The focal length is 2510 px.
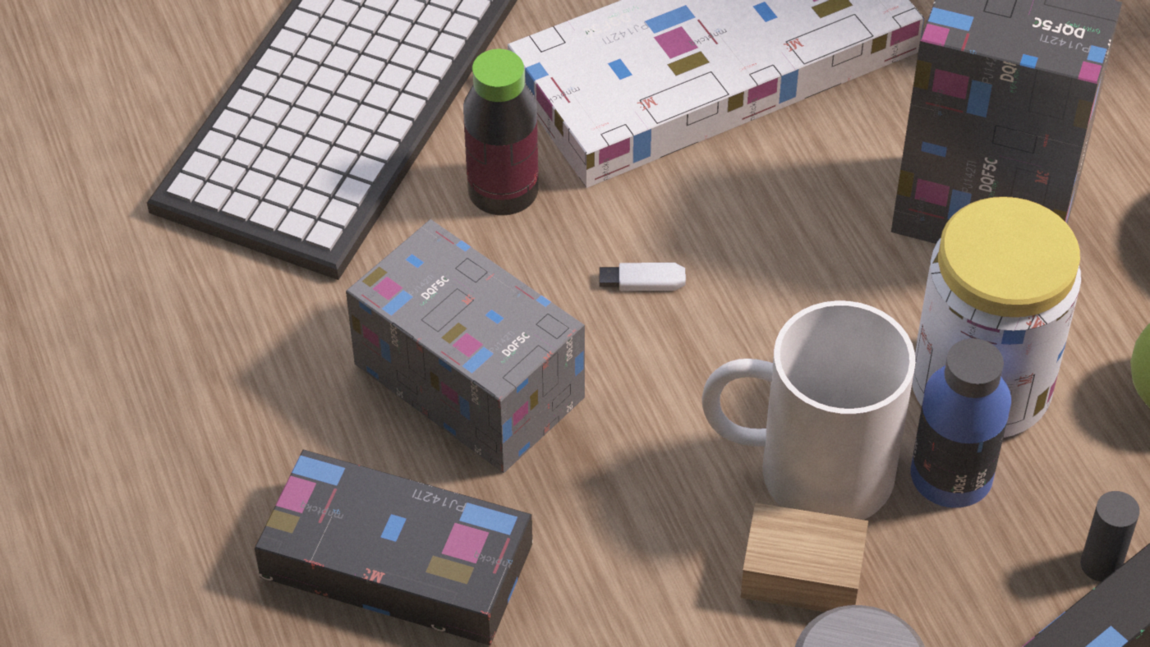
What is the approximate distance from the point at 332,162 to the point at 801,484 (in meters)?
0.369

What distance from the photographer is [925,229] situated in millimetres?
1511

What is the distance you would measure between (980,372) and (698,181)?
28.4 cm

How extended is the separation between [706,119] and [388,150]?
0.197 meters

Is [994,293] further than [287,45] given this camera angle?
No

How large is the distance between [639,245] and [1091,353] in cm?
27.5

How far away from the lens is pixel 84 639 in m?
1.353

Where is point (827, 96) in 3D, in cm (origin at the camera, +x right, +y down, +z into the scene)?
(16.0, -14.4, 159.3)

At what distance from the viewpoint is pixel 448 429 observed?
1430 mm

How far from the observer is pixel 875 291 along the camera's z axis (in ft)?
4.910

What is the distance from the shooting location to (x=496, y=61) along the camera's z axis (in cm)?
146.4

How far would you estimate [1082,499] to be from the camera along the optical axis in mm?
1406

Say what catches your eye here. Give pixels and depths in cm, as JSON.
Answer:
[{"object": "cylinder", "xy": [1110, 534], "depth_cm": 133.7}]

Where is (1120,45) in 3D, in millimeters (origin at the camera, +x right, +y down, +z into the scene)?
(351, -179, 1619)

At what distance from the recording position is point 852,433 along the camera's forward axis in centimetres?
132.4

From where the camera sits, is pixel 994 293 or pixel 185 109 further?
pixel 185 109

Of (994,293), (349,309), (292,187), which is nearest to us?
(994,293)

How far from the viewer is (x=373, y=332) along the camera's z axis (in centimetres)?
141.8
